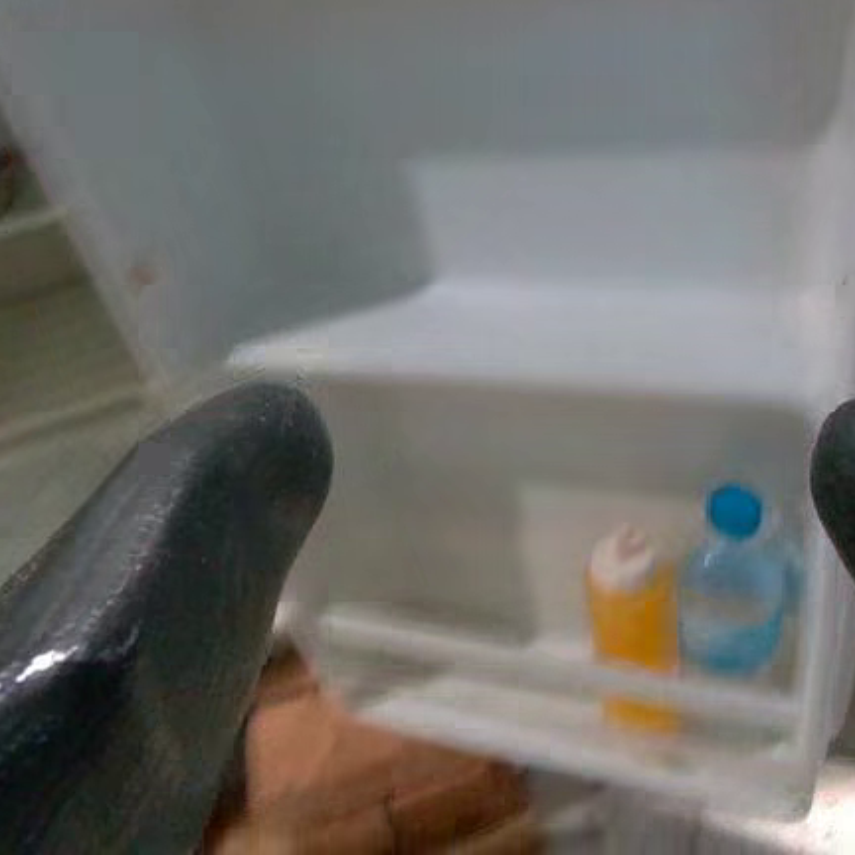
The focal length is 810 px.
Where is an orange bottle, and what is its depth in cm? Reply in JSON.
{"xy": [630, 582], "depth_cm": 47.1}
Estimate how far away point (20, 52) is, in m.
0.316
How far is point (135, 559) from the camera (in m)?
0.062
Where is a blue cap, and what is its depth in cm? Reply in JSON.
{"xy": [731, 509], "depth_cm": 41.0}
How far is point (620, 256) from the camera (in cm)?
38.3
